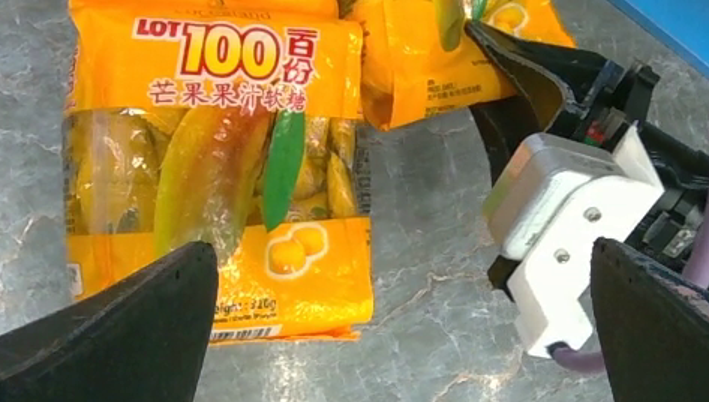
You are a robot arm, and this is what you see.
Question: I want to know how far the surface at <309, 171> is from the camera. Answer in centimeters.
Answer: about 31.3 cm

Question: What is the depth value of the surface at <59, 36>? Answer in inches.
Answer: about 12.6 in

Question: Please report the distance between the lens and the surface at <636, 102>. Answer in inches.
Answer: about 11.1 in

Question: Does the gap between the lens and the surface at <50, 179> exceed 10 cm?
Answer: yes

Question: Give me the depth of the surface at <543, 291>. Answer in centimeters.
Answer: about 22.2 cm

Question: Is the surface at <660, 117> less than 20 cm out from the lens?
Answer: no

